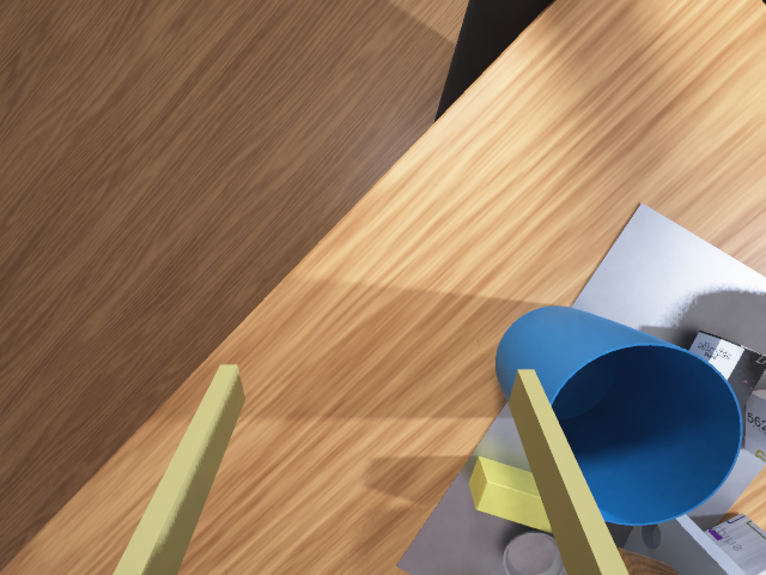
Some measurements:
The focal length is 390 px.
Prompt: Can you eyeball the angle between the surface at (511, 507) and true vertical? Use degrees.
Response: 90 degrees

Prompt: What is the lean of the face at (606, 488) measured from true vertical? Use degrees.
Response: 0 degrees

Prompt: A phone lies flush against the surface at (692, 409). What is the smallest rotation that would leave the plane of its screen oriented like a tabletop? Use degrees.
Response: 89 degrees

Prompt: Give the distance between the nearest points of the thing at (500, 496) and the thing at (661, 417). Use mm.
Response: 52 mm

